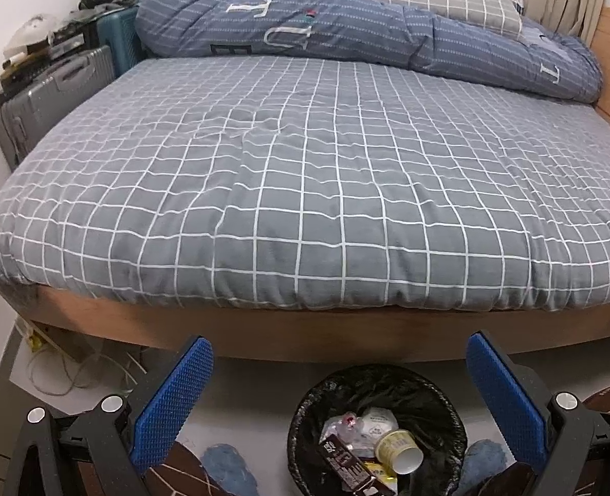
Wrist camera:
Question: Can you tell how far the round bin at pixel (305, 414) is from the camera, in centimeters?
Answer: Around 44.7 cm.

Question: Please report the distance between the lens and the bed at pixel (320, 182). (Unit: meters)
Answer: Roughly 0.405 m.

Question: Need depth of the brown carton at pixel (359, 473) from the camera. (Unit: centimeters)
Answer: It's roughly 41.6 cm from the lens.

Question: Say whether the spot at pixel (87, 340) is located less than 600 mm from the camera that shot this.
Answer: No.

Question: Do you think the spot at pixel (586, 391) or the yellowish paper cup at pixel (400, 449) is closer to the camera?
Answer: That would be the yellowish paper cup at pixel (400, 449).

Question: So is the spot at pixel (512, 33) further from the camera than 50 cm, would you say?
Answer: Yes.

